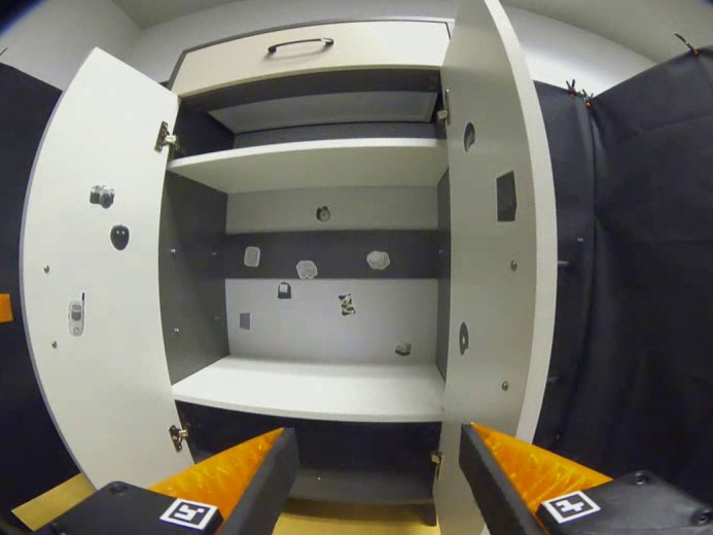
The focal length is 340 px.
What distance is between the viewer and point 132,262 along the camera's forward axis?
41.7 centimetres

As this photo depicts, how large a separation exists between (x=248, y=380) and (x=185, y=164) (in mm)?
456

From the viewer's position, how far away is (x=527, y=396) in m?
0.17

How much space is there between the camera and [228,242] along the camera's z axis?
0.70 meters

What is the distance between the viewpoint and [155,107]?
0.41 m

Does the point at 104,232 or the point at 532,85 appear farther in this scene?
the point at 104,232

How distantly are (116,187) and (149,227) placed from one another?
4.11 inches

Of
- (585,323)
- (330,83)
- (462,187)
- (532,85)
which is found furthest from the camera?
(585,323)

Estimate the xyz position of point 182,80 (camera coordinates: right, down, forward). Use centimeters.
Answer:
(-32.7, -39.8, 45.6)

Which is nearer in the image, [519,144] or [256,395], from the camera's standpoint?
[519,144]

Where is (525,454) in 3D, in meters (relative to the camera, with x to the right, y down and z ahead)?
(0.065, 0.081, 0.096)

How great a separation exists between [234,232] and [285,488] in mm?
672

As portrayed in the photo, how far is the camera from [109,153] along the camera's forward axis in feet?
1.11

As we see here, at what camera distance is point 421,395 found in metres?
0.50

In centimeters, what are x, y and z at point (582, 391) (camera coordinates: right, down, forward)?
(72.9, 44.6, 80.9)

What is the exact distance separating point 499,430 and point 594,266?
95.2 cm

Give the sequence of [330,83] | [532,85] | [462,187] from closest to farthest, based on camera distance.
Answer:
1. [532,85]
2. [462,187]
3. [330,83]

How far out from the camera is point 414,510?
494 mm

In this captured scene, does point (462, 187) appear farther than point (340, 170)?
No

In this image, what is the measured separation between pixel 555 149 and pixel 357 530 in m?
1.31

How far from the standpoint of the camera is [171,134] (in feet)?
1.54

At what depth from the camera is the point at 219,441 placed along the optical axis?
60.9cm

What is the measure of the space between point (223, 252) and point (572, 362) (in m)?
1.09
